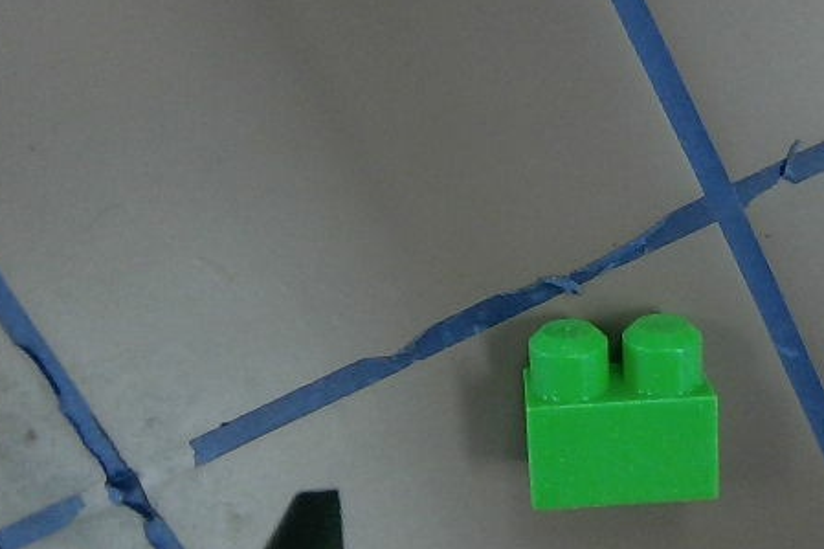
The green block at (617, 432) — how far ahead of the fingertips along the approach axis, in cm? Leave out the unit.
11.6
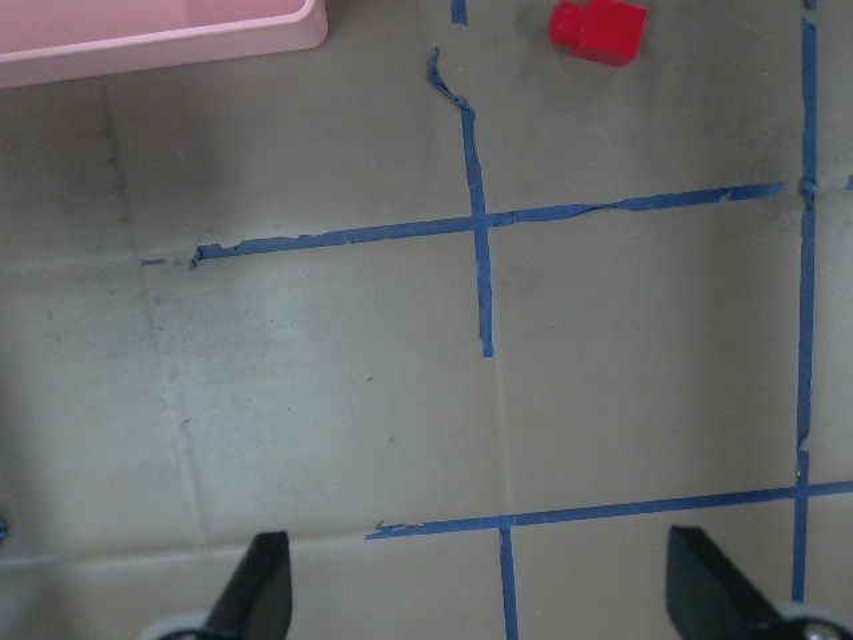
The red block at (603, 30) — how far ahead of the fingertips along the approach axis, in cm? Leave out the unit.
25.9
